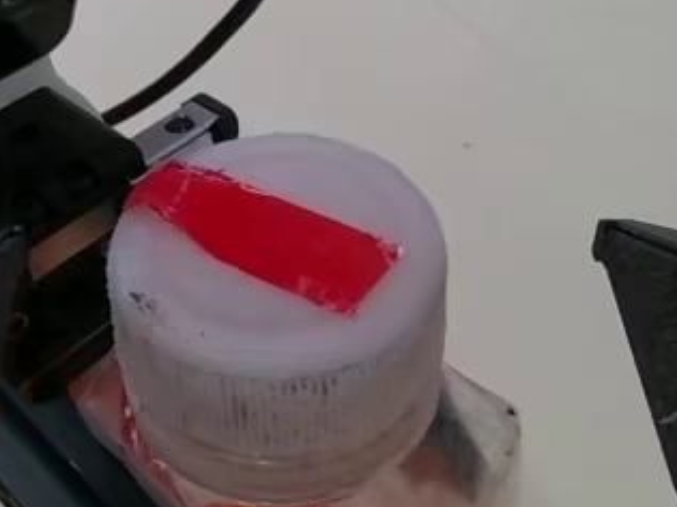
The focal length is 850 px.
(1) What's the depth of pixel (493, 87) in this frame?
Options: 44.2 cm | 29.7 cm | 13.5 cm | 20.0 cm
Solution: 44.2 cm
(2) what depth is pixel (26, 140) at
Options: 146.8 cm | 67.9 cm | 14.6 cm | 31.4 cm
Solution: 14.6 cm
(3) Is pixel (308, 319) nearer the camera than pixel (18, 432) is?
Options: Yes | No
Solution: Yes
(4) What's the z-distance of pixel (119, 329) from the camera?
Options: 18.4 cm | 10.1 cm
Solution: 10.1 cm
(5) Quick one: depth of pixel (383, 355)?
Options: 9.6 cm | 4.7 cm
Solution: 9.6 cm
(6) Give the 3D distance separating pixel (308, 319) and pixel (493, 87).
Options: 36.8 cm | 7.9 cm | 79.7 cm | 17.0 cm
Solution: 36.8 cm
